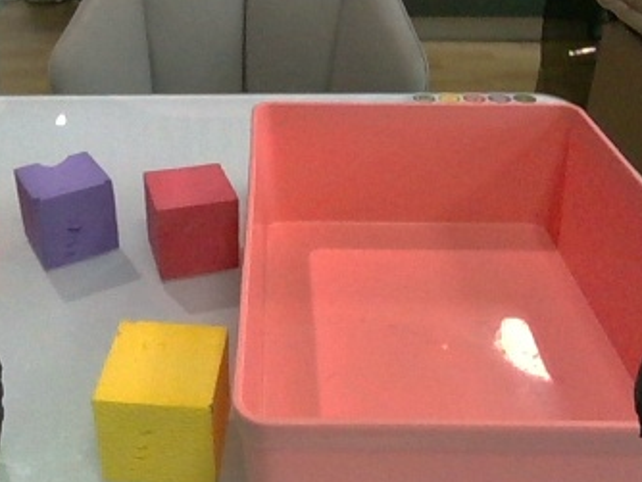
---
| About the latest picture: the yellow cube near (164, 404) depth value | 37 cm |
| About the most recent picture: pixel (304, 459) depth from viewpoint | 32 cm |
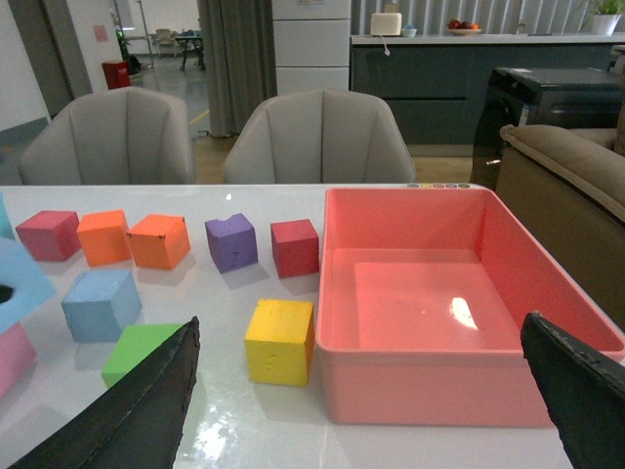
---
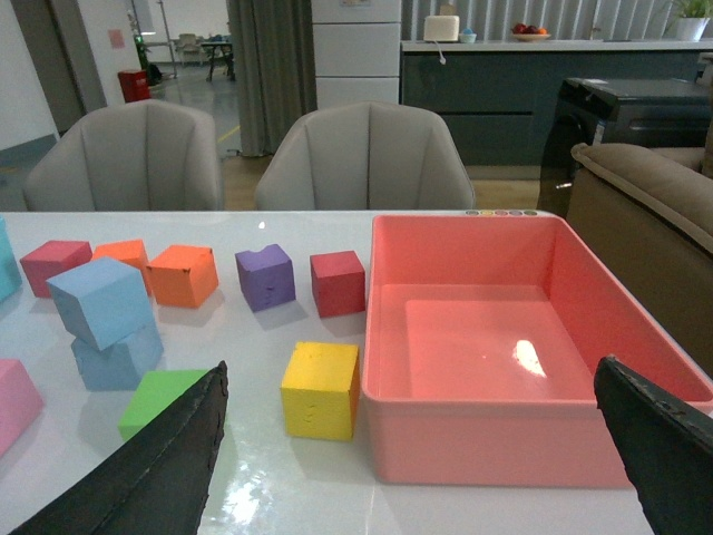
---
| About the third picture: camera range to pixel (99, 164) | 108 cm |
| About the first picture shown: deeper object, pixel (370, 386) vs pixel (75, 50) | pixel (75, 50) |
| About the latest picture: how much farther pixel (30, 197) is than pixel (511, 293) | 46 cm |
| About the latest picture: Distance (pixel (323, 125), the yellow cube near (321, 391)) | 78 cm |
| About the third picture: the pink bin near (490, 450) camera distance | 33 cm |
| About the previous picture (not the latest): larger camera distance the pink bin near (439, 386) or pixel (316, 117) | pixel (316, 117) |
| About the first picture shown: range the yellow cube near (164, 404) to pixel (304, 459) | 8 cm |
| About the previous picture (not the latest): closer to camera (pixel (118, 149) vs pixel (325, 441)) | pixel (325, 441) |
